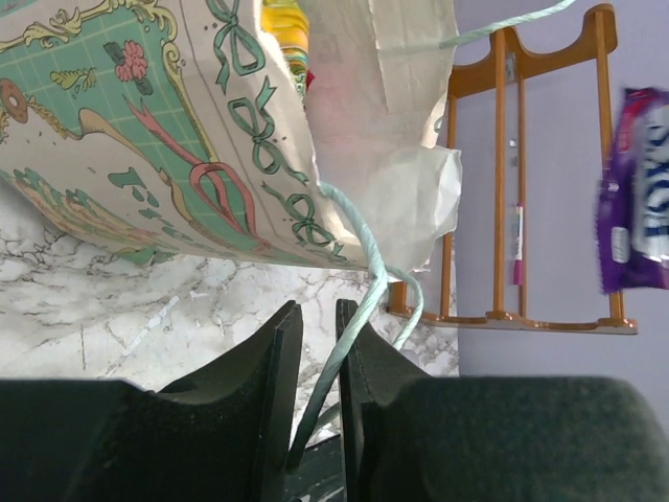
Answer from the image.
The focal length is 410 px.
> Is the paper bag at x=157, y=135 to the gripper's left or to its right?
Left, no doubt.
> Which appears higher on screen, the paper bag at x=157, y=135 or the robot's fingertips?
The paper bag at x=157, y=135 is higher in the image.
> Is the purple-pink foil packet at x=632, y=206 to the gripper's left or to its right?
Right, no doubt.
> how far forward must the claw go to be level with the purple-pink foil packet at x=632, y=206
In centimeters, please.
I'd say 11.0 cm.
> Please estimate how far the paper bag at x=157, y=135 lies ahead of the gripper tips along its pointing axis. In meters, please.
0.043 m in the pointing direction.
